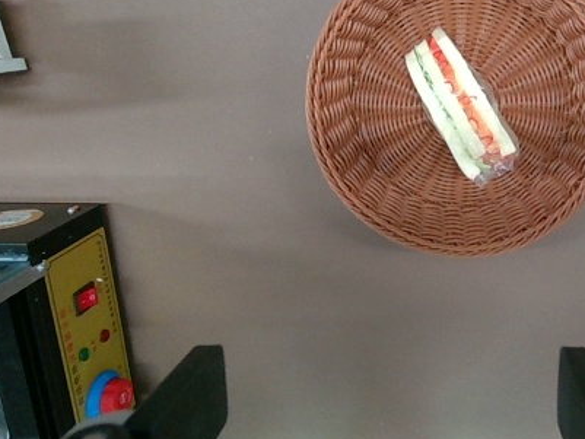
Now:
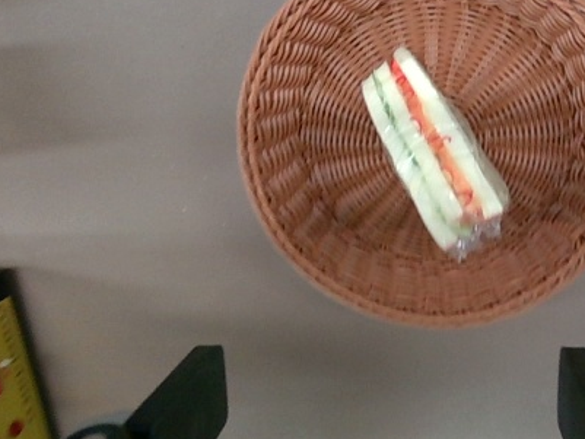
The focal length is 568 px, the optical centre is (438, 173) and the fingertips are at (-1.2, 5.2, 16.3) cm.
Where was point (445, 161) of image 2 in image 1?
[472, 113]
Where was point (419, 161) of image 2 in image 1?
[451, 113]
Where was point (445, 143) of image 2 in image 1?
[472, 100]
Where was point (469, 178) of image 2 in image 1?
[490, 126]
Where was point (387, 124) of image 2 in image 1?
[425, 87]
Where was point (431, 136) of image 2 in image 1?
[460, 95]
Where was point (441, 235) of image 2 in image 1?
[467, 168]
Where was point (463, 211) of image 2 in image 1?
[485, 150]
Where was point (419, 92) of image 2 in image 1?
[452, 62]
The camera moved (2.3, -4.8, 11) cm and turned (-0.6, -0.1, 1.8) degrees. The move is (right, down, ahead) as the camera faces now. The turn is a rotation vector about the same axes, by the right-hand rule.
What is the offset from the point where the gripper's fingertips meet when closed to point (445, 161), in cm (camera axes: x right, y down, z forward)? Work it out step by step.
Same point in image 1: (472, 113)
Lens distortion: small
Without the rotation = (472, 113) rotated by (0.6, 0.1, -1.8) degrees = (471, 106)
Parallax in y = 106 - 161 = -55 px
Pixels from centre = 106 - 173 = -67 px
Depth = (focal length · move down - pixels from centre · move ahead) / parallax = (568 · (-4.8) - (-67) · 11) / (-55) = (-2726.4 - (-737)) / (-55) = -1989.4 / (-55) = 36.2 cm
Right of the camera = (x - centre x) · depth / focal length = (445 - 438) · 36.2 / 568 = 0.4 cm
Down from the camera = (y - centre y) · depth / focal length = (161 - 173) · 36.2 / 568 = -0.8 cm
From the fingertips = (right, down, depth) - fingertips = (0.4, -0.8, 36.2) - (-1.2, 5.2, 16.3) = (1.6, -6.0, 19.9) cm
If I closed now, would that point be between the fingertips? no
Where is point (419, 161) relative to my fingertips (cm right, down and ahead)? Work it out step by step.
Same point in image 1: (451, 113)
Lens distortion: small
Without the rotation = (451, 113) rotated by (0.6, 0.1, -1.8) degrees = (450, 107)
Parallax in y = 107 - 161 = -54 px
Pixels from centre = 107 - 173 = -66 px
Depth = (focal length · move down - pixels from centre · move ahead) / parallax = (568 · (-4.8) - (-66) · 11) / (-54) = (-2726.4 - (-726)) / (-54) = -2000.4 / (-54) = 37.0 cm
Right of the camera = (x - centre x) · depth / focal length = (419 - 438) · 37.0 / 568 = -1.2 cm
Down from the camera = (y - centre y) · depth / focal length = (161 - 173) · 37.0 / 568 = -0.8 cm
From the fingertips = (right, down, depth) - fingertips = (-1.2, -0.8, 37.0) - (-1.2, 5.2, 16.3) = (0.0, -6.0, 20.7) cm
If I closed now, would that point be between the fingertips? no
